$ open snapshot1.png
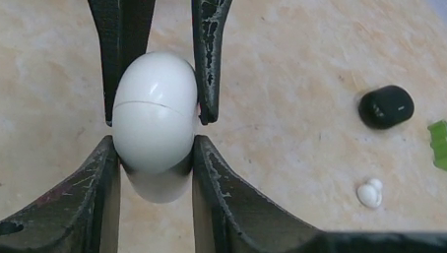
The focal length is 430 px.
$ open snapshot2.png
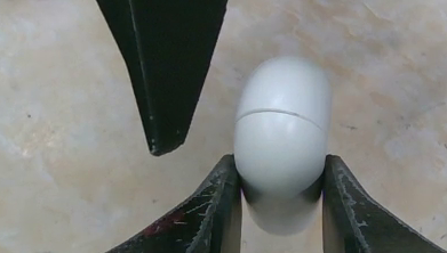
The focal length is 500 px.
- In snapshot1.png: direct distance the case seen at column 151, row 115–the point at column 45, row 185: 17.4 cm
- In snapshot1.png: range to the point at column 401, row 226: 40.0 cm
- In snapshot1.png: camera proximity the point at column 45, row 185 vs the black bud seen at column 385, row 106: The point at column 45, row 185
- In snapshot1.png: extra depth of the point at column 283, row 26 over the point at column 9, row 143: 18.5 cm
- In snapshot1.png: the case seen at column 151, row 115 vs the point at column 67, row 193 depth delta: 2.4 cm
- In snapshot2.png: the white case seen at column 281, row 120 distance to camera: 11.8 cm
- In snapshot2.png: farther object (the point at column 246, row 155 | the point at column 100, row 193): The point at column 100, row 193
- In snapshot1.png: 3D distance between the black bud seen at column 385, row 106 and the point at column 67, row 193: 38.7 cm
